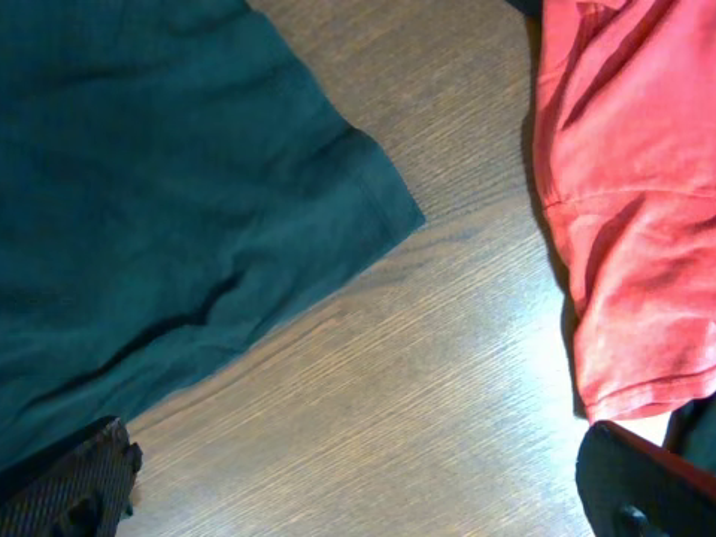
<question>What's the depth to the surface at (704, 221)? Tell me briefly.</question>
<answer>It's roughly 29.3 cm from the lens.</answer>
<question>In this photo, does the surface at (33, 303) lie less than 63 cm from the point the shot was taken from? Reply YES or NO.</question>
<answer>YES</answer>
<question>what depth is the surface at (695, 79) at
Tell me briefly.</question>
<answer>28.5 cm, roughly.</answer>
<question>The surface at (297, 443): more than 16 cm from the lens or not? Reply YES or NO.</question>
<answer>YES</answer>
<question>how far is it the surface at (297, 443) to the surface at (330, 30)
Tell me briefly.</question>
<answer>The distance is about 26.6 cm.</answer>
<question>Can you measure the surface at (695, 79) to the surface at (704, 221)? Tell me briefly.</question>
<answer>About 8.4 cm, straight-line.</answer>
